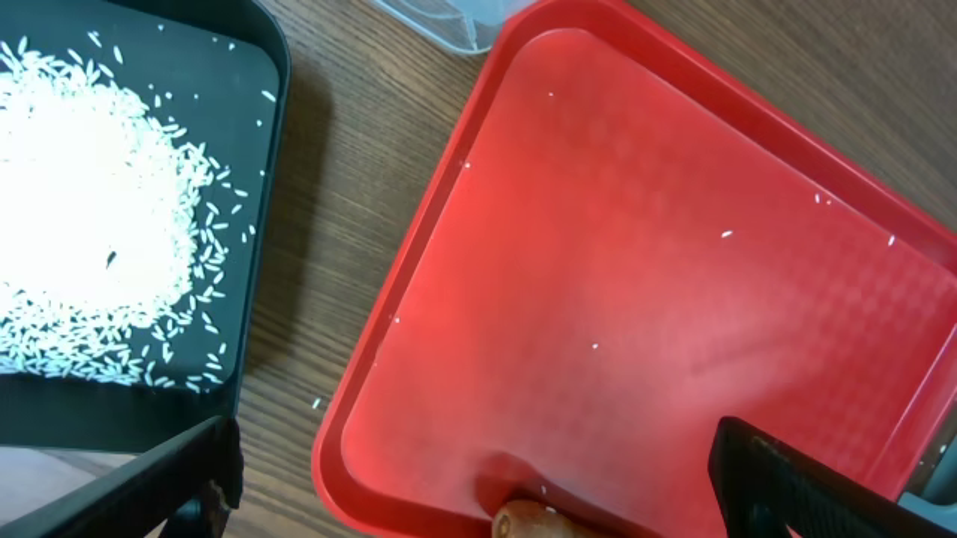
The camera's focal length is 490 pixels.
What's the forward offset of the red tray at (663, 275) from the fingertips along the tool axis?

18.2 cm along the approach axis.

how about the black tray at (214, 54), up or down from the gripper's centerline in the gripper cam?

Up, in its own frame.

Where does the red tray at (663, 275) sit, left or right, with respect to the gripper?

Going by the photo, right.

What is the depth gap between the gripper fingertips and the black tray at (214, 54), along the approach direction only?

15.6 cm from the fingertips.

